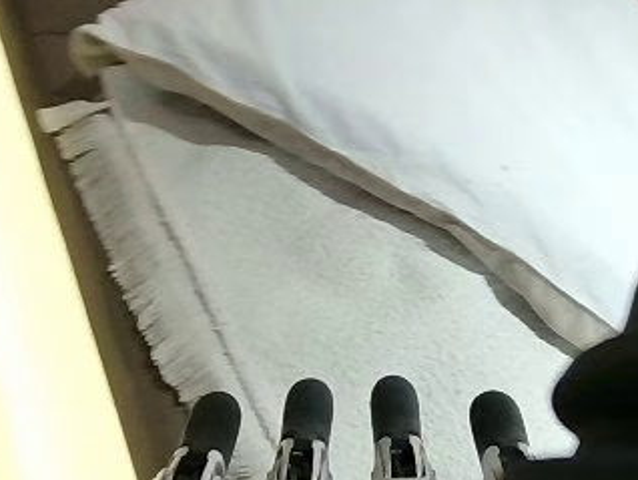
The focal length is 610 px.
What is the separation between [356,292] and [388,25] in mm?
263

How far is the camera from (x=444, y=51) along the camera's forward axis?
1.985 ft

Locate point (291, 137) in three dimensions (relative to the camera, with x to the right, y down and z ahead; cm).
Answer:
(-2.2, -9.2, 54.8)

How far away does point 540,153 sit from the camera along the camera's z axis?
23.40 inches

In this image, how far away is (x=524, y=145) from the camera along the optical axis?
0.58 meters

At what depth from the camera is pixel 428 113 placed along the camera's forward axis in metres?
0.55

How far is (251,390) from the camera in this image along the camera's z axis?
486 millimetres

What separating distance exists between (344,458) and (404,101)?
0.31 m

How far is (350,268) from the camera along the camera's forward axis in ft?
1.74

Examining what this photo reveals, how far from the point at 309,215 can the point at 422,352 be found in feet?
0.51

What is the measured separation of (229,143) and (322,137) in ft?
0.29

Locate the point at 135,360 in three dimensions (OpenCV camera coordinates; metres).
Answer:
(-0.155, 0.103, 0.529)

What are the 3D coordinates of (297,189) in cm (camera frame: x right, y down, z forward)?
(-1.7, -4.5, 55.1)

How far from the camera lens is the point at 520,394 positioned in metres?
0.50

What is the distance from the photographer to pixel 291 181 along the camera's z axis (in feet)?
1.81

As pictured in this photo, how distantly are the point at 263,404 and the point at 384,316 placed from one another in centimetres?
12.3

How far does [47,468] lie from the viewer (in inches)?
24.67
